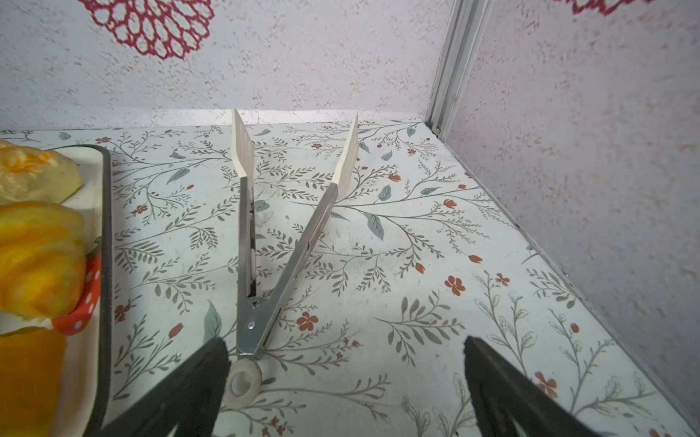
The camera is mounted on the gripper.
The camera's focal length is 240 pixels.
can u tell if the tray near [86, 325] is left or right of gripper Left.
tcp to the tray along the approach axis, how far About 5.7 cm.
